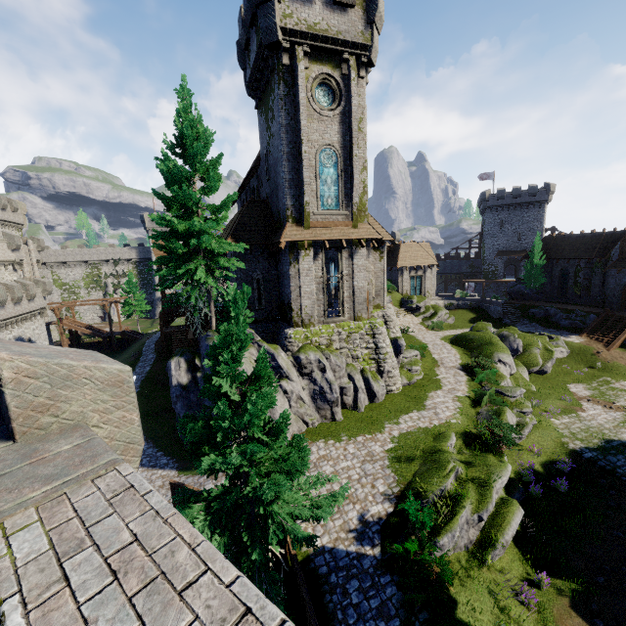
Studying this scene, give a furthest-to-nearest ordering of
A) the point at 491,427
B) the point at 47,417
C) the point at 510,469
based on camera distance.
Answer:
the point at 491,427, the point at 510,469, the point at 47,417

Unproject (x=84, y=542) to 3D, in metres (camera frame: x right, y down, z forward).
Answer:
(-1.55, 1.56, 2.13)

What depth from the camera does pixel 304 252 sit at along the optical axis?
65.0ft

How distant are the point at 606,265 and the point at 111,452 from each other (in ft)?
173

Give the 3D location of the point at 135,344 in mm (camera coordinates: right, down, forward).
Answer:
(-25683, 4599, 45281)

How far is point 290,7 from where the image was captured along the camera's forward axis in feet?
56.1

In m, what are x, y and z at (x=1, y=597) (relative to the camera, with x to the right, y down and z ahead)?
(-1.79, 1.63, 1.80)

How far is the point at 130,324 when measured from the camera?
68.6m

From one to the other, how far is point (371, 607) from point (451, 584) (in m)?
2.73

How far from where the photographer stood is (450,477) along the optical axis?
1316 centimetres

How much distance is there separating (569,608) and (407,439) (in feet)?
25.7

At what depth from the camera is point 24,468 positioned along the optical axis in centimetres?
292

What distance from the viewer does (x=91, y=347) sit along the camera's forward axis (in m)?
49.2

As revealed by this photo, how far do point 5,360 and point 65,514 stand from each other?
6.13 ft

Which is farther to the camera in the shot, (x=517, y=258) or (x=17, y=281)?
(x=517, y=258)

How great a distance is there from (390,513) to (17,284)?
133ft

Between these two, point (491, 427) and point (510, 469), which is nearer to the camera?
point (510, 469)

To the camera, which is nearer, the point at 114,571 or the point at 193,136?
the point at 114,571

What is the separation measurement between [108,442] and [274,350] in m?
14.7

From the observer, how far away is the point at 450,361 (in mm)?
26453

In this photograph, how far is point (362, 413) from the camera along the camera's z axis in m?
19.5

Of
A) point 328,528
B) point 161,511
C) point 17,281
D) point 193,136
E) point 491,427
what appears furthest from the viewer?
point 17,281

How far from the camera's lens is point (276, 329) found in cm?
2280
